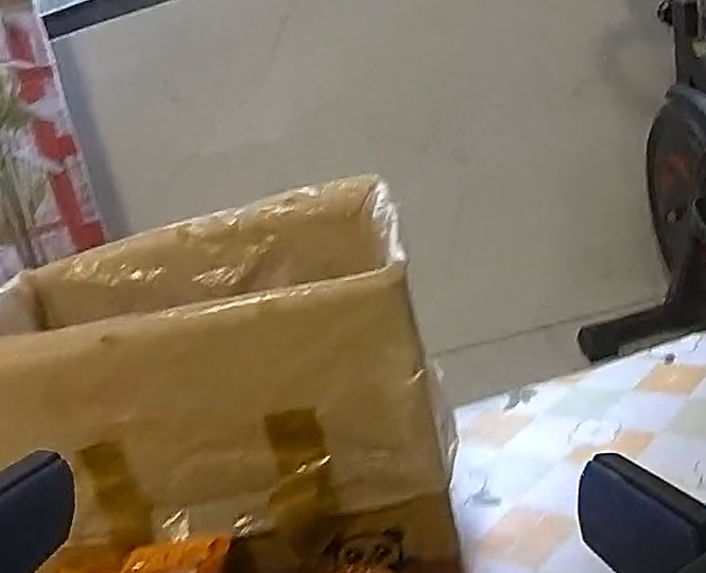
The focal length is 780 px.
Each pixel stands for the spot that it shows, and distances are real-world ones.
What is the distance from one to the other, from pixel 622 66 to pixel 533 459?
138.4cm

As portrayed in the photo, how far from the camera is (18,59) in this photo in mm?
1455

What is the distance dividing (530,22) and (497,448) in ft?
4.36

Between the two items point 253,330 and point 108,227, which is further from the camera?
point 108,227

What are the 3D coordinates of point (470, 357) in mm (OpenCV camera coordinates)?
(287, 172, 1921)

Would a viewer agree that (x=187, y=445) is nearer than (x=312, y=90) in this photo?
Yes

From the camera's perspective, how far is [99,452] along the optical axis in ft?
1.41

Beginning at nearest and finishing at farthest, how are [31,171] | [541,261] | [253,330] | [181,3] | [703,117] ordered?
1. [253,330]
2. [703,117]
3. [31,171]
4. [181,3]
5. [541,261]

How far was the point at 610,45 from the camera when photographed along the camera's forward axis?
1.70 m

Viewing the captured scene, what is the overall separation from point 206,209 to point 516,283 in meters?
0.76

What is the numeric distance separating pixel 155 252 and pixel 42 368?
197 mm

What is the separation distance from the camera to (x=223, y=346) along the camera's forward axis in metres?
0.40

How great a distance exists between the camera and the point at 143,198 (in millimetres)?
1828

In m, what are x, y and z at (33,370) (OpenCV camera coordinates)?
(-0.175, 0.047, 0.411)

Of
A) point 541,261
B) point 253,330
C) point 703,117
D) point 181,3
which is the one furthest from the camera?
point 541,261

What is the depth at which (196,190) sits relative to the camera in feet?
5.97

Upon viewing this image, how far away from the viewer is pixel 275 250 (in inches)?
23.09

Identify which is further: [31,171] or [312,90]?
[312,90]

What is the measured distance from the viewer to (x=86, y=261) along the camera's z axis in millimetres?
597

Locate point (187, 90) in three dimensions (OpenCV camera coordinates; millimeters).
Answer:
(-376, -447, 1750)

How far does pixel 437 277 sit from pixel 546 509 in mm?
1385

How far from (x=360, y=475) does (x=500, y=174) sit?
57.77 inches

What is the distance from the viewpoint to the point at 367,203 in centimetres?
56.8
